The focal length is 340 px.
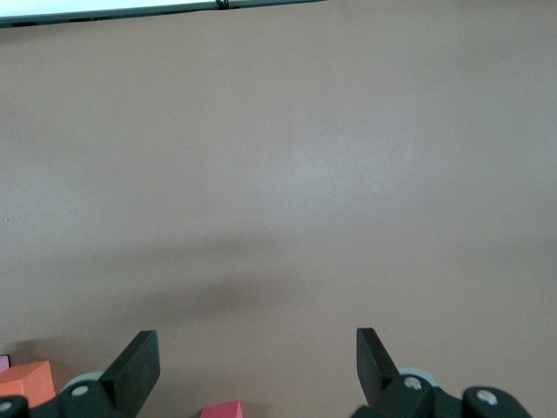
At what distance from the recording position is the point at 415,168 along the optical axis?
0.543 m

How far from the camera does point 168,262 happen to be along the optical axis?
54.0cm

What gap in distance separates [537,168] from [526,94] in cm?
12.2

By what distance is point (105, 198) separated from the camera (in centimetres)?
53.7

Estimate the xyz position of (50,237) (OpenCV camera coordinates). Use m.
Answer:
(-0.370, 0.043, 0.536)

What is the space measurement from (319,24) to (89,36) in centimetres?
36.8

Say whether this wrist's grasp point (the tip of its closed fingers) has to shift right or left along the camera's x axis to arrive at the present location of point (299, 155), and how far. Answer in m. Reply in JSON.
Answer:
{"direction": "right", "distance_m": 0.042}

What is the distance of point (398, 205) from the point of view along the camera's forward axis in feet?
1.784

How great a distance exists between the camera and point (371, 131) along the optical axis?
21.30 inches

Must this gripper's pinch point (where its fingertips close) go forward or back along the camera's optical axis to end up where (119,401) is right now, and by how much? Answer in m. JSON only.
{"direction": "back", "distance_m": 0.051}

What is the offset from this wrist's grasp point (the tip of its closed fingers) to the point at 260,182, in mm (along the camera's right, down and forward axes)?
(-21, -104, 376)

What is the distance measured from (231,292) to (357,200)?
0.819 ft

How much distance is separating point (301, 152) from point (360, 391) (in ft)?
1.316

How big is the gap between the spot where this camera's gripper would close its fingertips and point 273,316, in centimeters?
39.6

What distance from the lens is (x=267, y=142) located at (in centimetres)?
53.9

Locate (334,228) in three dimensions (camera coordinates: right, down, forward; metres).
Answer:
(0.087, 0.029, 0.543)

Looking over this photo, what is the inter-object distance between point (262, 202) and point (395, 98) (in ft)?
0.892

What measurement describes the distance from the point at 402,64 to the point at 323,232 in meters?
0.301

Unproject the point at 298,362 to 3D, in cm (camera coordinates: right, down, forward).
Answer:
(2.9, 24.8, 54.6)

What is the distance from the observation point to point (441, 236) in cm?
54.6

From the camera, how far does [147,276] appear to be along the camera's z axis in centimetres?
53.9

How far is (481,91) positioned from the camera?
21.36 inches
